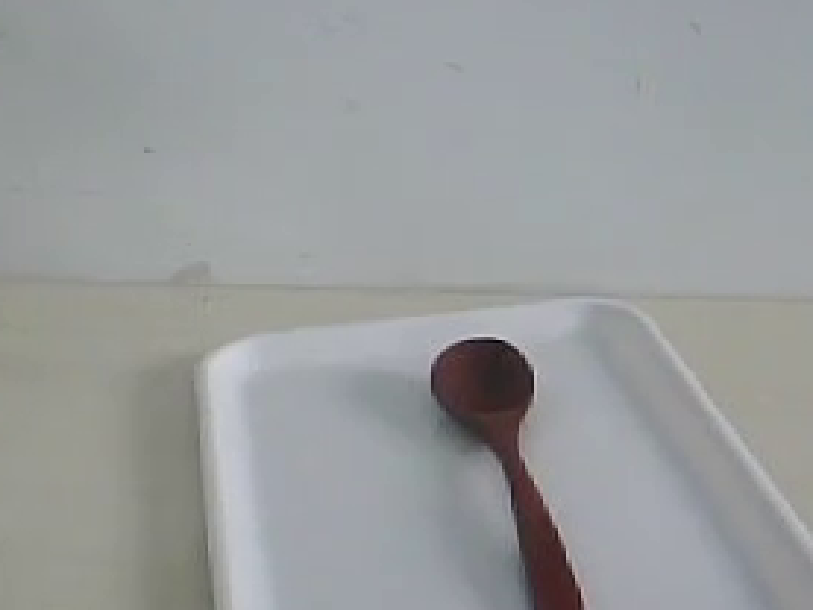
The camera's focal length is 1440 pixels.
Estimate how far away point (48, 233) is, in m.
0.68
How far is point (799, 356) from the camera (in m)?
0.63
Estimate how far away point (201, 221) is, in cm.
67.1
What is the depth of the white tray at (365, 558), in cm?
50.8
